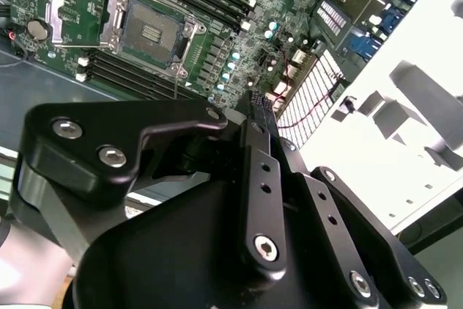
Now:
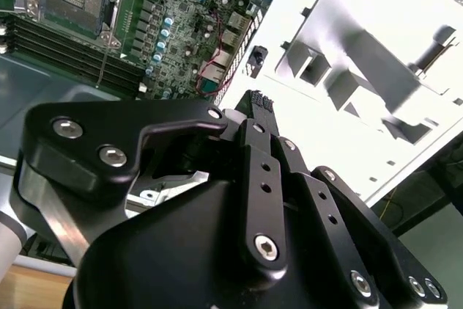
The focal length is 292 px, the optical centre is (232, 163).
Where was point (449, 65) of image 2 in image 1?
out of view
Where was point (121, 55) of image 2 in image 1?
[187, 83]
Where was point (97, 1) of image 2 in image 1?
[172, 37]
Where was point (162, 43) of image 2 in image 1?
[226, 74]
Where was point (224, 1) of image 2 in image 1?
[290, 39]
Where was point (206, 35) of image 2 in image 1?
[270, 68]
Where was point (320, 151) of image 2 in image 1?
[361, 174]
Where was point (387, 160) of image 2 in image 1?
[425, 184]
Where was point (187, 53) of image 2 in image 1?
[250, 83]
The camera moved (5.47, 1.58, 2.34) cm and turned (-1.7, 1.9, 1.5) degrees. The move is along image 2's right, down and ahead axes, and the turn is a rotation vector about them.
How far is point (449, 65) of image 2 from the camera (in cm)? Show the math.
Same point in image 1: out of view, so can't triangulate
Estimated depth ≈ 33.0 cm
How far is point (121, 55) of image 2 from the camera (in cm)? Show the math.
Same point in image 1: (187, 83)
Lens distortion: small
Without the rotation = (187, 83) rotated by (1.7, -1.9, -1.5) degrees = (174, 74)
Parallax in x = 174 - 121 = 53 px
Pixels from centre = 174 - 232 = -58 px
Depth = (focal length · move right - pixels from centre · move ahead) / parallax = (292 · 5.47 - (-58) · 2.34) / 53 = (1597.24 - (-135.72)) / 53 = 1732.96 / 53 = 32.7 cm
